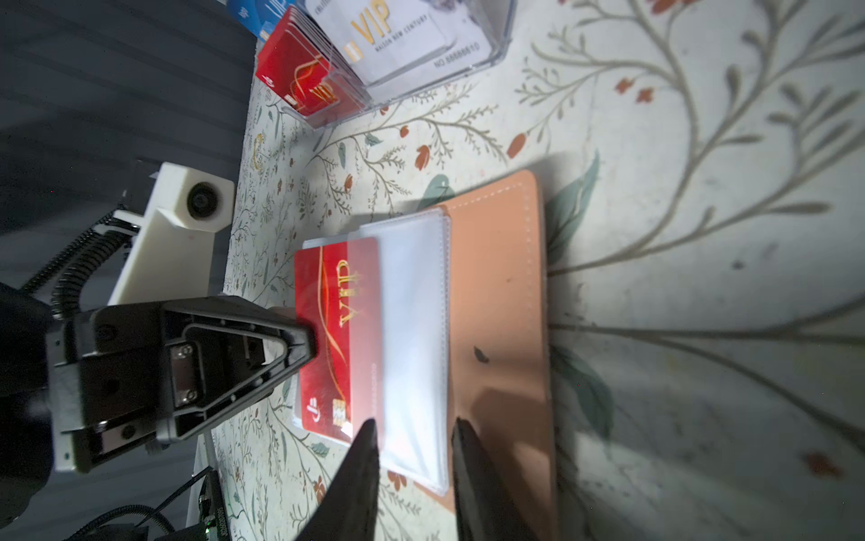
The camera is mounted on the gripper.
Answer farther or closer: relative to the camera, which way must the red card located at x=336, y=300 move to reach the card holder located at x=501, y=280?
closer

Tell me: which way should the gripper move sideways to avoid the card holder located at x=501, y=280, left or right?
left

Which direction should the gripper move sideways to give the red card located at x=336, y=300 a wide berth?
right

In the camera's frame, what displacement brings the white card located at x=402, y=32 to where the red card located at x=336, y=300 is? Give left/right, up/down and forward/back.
left by 3.2 centimetres / down by 10.9 centimetres / forward by 1.7 centimetres

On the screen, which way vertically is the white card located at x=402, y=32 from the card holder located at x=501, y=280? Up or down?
up

